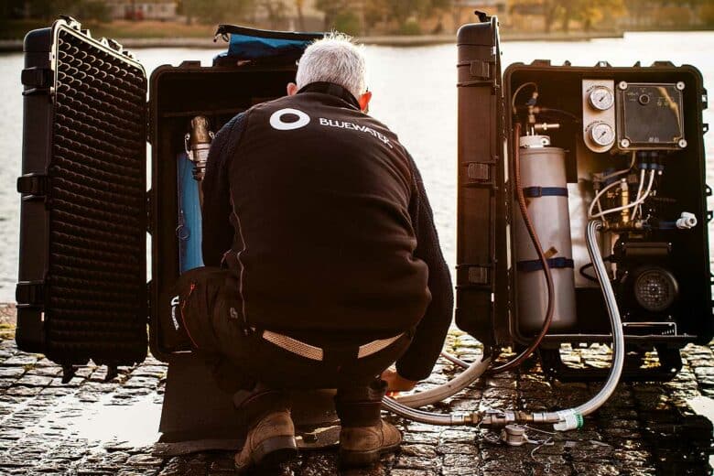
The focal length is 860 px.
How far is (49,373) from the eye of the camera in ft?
14.7

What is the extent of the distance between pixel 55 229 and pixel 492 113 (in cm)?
191

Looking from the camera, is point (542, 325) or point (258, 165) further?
point (542, 325)

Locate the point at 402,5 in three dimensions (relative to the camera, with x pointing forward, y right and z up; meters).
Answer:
(24.77, 1.30, 6.66)

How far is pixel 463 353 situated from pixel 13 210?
8.91m

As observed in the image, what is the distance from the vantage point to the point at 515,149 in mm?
4109

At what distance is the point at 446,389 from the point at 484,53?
1.55 meters

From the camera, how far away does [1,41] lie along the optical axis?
3203 centimetres

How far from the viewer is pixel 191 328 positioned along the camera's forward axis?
130 inches

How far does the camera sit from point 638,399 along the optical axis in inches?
162

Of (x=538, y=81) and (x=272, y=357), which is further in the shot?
(x=538, y=81)

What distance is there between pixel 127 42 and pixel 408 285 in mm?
24673

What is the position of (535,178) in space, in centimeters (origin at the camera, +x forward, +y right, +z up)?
(421, 87, 29)

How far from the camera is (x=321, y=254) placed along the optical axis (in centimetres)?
284

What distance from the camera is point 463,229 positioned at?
3906 mm

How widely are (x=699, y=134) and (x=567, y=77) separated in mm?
713

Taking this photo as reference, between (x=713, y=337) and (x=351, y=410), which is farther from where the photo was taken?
(x=713, y=337)

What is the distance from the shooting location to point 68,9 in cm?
3003

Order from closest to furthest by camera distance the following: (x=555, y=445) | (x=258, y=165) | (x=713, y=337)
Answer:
1. (x=258, y=165)
2. (x=555, y=445)
3. (x=713, y=337)

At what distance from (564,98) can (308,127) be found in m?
2.02

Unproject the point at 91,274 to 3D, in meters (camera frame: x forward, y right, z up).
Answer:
(3.65, -1.12, -0.15)

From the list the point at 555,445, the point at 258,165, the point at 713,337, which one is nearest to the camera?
the point at 258,165

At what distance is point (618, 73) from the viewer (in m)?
4.29
